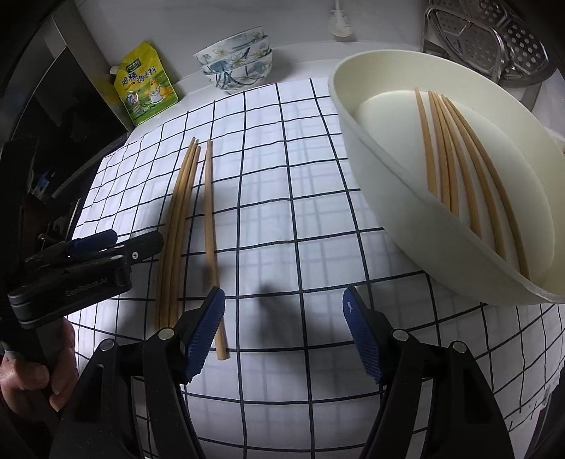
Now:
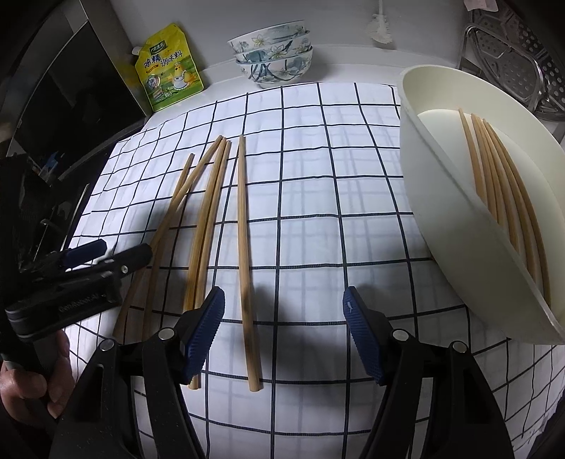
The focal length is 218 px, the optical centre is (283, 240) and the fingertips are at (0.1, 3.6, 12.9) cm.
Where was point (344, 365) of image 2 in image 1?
[300, 332]
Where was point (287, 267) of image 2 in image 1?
[245, 248]
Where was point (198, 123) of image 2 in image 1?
[173, 132]
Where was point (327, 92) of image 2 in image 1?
[285, 91]
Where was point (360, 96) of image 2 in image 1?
[315, 90]
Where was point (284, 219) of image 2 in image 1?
[243, 207]
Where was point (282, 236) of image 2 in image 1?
[241, 222]
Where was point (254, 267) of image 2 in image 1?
[218, 251]
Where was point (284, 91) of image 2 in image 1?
[247, 95]
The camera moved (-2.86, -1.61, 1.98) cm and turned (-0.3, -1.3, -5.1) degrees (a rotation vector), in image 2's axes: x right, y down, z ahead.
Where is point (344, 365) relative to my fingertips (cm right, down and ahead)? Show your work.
Same point in image 1: (300, 332)
Lens distortion: too large to triangulate
Depth by eye ~ 11.4 cm
Right of the camera ~ 3.7 cm
Down from the camera ~ 7.7 cm
From the fingertips = (right, down, depth) - fingertips = (3.7, 7.7, 11.4) - (0.1, 3.6, 12.9) = (3.6, 4.1, -1.5) cm
Between the fingers? no
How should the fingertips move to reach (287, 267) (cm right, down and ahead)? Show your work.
Same point in image 1: (245, 248)
Lens distortion: small
Without the rotation = (245, 248) rotated by (0.3, 1.3, 5.1) degrees = (250, 244)
Parallax in x = 250 - 287 = -37 px
Pixels from centre = 250 - 283 = -33 px
Depth = (focal length * move right - pixels from centre * move ahead) / parallax = (218 * (-2.86) - (-33) * 1.98) / (-37) = (-623.48 - (-65.34)) / (-37) = -558.14 / (-37) = 15.1 cm
Right of the camera = (x - centre x) * depth / focal length = (287 - 283) * 15.1 / 218 = 0.3 cm
Down from the camera = (y - centre y) * depth / focal length = (267 - 240) * 15.1 / 218 = 1.9 cm
From the fingertips = (right, down, depth) - fingertips = (0.3, 1.9, 15.1) - (0.1, 3.6, 12.9) = (0.2, -1.7, 2.2) cm
Between the fingers? no
